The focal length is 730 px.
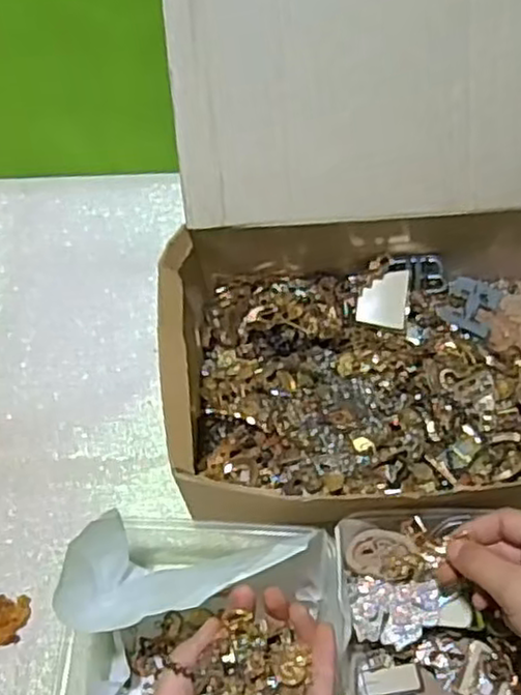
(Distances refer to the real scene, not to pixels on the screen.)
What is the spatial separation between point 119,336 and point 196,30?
0.770 feet

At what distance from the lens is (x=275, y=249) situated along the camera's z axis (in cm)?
55.2

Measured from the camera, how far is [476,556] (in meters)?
0.368

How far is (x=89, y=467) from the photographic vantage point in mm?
556

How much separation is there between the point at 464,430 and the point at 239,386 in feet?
0.557

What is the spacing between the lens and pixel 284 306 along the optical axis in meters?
0.579

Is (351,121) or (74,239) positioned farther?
(74,239)

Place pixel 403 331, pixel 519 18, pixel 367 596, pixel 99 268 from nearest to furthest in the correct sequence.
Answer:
1. pixel 367 596
2. pixel 519 18
3. pixel 403 331
4. pixel 99 268

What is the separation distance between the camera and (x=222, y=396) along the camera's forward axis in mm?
555

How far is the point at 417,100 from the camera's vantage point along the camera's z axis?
512 millimetres

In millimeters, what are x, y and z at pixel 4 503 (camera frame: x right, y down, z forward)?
(-188, 117, 545)

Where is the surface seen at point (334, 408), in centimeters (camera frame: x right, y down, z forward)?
(5.6, 4.7, 54.7)

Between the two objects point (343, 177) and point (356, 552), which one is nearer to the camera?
point (356, 552)

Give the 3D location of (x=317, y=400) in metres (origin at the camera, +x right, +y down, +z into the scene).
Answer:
(0.044, 0.041, 0.553)

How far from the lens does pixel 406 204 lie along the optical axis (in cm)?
52.2

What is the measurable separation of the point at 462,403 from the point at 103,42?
373 mm

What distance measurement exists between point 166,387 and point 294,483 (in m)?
0.115

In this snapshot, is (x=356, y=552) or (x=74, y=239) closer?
(x=356, y=552)

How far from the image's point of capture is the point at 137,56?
0.586 meters

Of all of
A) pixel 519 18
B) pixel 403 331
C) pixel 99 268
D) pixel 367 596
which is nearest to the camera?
pixel 367 596

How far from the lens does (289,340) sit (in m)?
0.558

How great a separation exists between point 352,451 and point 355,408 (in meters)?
0.040

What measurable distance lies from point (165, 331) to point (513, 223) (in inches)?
10.57
